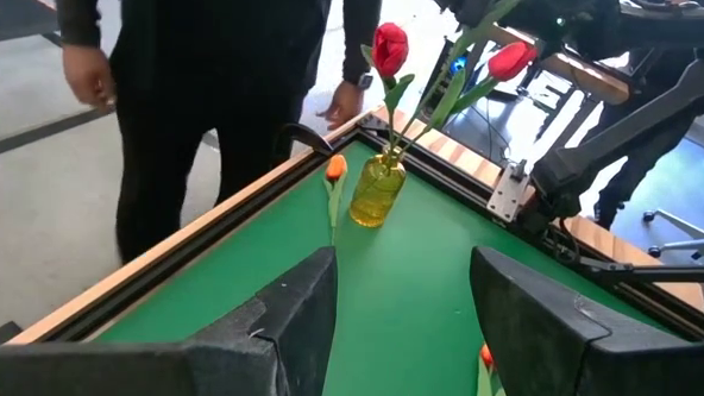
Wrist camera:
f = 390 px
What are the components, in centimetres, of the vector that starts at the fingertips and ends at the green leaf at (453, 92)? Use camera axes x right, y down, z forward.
(8.4, -13.8, 32.0)

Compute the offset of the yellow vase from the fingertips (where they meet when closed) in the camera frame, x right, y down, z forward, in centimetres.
(0.9, -5.1, 44.0)

